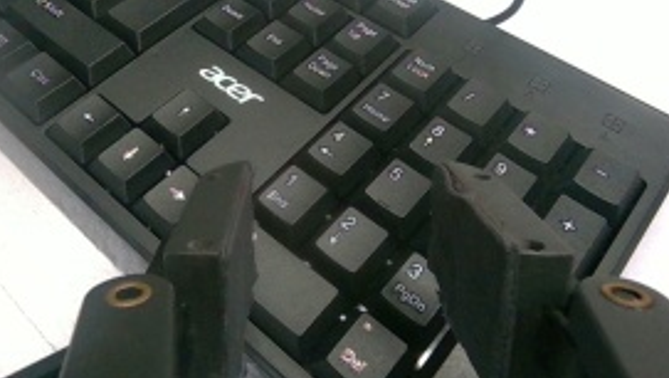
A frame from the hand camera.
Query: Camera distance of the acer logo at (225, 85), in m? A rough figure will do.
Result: 0.16 metres
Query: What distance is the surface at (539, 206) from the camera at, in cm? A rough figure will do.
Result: 14 centimetres
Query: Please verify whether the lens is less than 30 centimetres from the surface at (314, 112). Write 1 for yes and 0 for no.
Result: 1
